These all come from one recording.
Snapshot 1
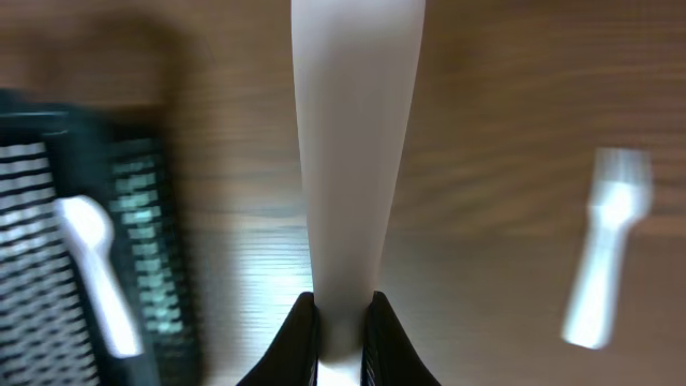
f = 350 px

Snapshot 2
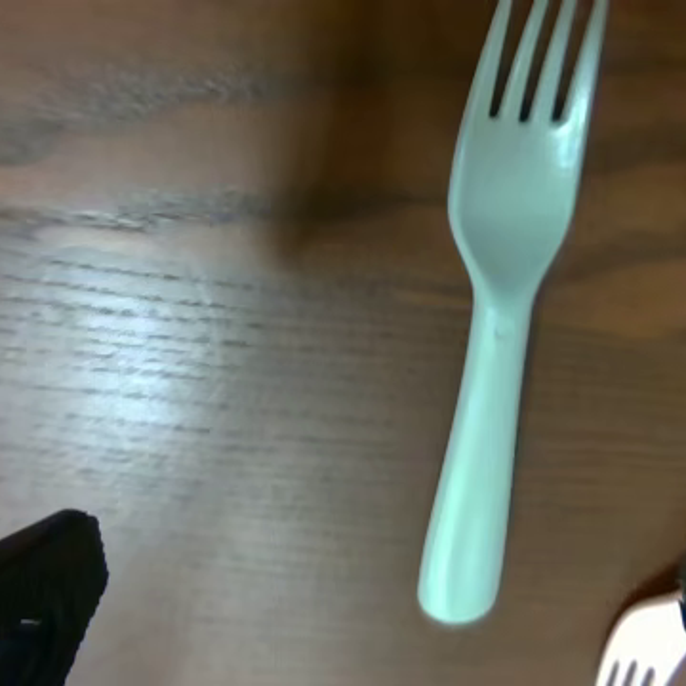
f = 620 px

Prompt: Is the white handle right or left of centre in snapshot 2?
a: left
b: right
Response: b

